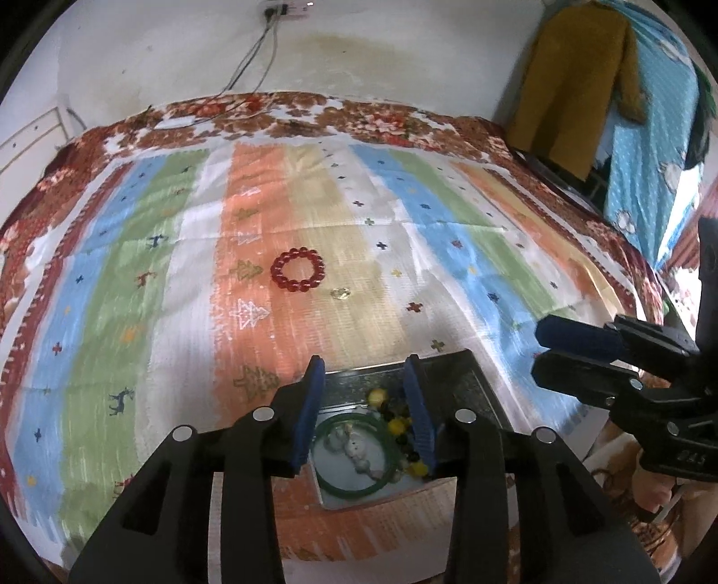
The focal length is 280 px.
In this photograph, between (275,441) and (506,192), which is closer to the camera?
(275,441)

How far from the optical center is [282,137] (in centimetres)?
66.1

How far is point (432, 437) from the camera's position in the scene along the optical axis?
0.071 meters

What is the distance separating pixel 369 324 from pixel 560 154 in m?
1.120

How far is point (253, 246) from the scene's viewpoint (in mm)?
351

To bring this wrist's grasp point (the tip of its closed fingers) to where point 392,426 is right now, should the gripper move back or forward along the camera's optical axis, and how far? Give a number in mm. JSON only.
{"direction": "forward", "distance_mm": 83}

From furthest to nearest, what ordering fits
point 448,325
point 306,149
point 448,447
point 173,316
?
point 306,149
point 448,325
point 173,316
point 448,447

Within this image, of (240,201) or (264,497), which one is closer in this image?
(264,497)

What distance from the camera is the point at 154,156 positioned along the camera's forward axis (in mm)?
498

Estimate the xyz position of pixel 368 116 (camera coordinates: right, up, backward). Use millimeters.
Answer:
(15, 665, -862)

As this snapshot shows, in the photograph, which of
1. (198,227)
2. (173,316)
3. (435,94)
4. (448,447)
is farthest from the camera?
(435,94)

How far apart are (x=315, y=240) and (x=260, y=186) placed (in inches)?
7.68

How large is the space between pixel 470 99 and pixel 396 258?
120.2cm

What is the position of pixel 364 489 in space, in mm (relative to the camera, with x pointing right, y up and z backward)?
(0, -152, -179)

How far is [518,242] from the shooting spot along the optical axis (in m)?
0.528

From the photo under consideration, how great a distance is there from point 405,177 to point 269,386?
556 mm

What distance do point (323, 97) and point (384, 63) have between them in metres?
0.306

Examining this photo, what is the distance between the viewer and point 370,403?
8.86 inches

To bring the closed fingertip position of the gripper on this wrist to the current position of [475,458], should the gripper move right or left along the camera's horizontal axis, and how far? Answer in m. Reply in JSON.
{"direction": "right", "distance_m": 0.029}

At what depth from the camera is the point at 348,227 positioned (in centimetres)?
41.5

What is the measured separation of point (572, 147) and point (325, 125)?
3.150 feet

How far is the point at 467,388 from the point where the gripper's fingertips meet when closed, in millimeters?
116

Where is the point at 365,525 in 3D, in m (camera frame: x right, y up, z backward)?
(0.001, -0.174, -0.157)

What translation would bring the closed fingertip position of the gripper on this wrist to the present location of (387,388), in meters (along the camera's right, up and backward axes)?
(0.019, -0.040, -0.086)

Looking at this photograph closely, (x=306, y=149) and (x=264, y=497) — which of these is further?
(x=306, y=149)

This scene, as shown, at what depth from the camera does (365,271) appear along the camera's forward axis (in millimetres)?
359

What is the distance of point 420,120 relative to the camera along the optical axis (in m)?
0.946
